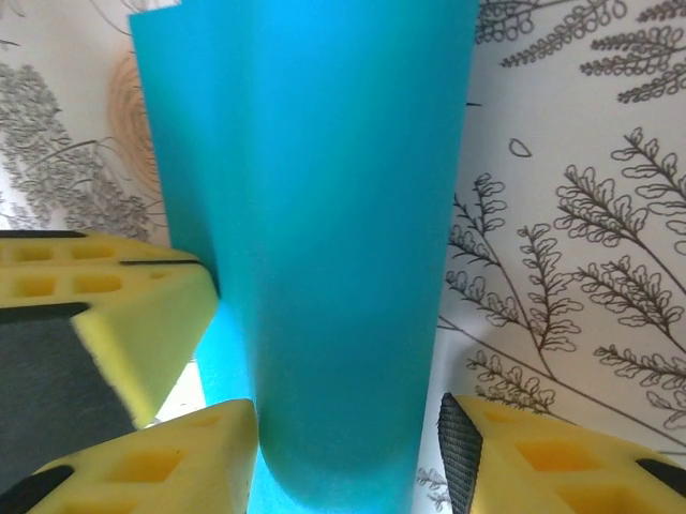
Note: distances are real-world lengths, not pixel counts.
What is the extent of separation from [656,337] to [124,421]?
112 mm

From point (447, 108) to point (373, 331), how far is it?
0.134 ft

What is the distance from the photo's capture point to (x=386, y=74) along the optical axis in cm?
6.2

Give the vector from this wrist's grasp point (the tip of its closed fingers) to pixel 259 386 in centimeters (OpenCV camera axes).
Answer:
(-2.1, -0.6, 0.1)

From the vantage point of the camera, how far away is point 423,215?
73 millimetres

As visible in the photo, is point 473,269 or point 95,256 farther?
point 95,256

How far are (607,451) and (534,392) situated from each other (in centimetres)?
2.4

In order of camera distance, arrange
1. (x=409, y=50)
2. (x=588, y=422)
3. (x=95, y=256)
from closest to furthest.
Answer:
(x=409, y=50), (x=588, y=422), (x=95, y=256)

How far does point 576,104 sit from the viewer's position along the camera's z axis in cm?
6.8

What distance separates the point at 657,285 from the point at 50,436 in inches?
4.80

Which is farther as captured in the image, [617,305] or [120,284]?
[120,284]

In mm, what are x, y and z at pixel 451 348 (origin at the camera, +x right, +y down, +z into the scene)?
(24, 21, 94)

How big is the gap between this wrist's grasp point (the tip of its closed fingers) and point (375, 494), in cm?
1.9

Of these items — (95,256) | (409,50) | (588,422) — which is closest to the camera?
(409,50)

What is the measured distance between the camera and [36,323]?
0.258ft

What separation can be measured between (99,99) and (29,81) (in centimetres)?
3.5

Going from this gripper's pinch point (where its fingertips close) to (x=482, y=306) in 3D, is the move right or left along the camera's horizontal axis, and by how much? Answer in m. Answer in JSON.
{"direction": "right", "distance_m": 0.027}

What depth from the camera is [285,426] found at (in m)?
0.091

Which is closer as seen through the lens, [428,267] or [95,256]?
[428,267]

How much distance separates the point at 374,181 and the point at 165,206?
79 mm

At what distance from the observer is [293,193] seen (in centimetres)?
7.3

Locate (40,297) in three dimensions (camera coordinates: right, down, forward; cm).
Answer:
(-6.5, 0.9, 8.7)

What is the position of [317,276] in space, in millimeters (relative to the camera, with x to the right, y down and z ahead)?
(-5, 4, 76)

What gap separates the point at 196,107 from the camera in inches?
3.95

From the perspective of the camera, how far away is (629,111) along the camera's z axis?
0.212 feet

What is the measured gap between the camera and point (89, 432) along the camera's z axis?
0.092 m

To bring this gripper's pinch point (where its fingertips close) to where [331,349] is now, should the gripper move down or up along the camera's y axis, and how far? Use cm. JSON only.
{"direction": "up", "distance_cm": 1.8}
